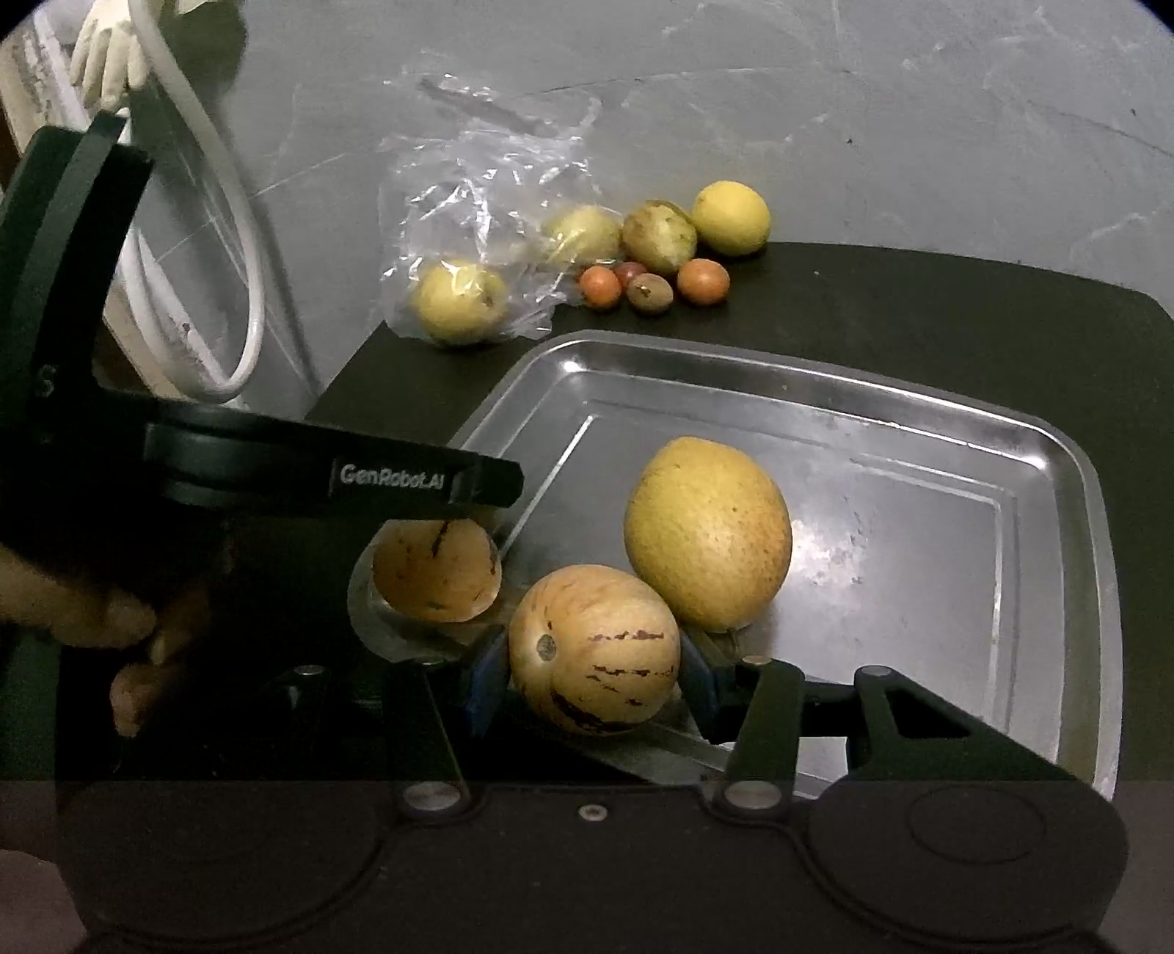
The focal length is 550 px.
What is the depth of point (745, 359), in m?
0.26
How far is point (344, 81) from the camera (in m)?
0.32
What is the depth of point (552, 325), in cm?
34.4
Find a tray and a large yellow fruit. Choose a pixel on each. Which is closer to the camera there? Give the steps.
Tray: at (955, 555), depth ~ 18.5 cm
Large yellow fruit: at (706, 521), depth ~ 16.3 cm
Depths: 16.3 < 18.5
Closer: large yellow fruit
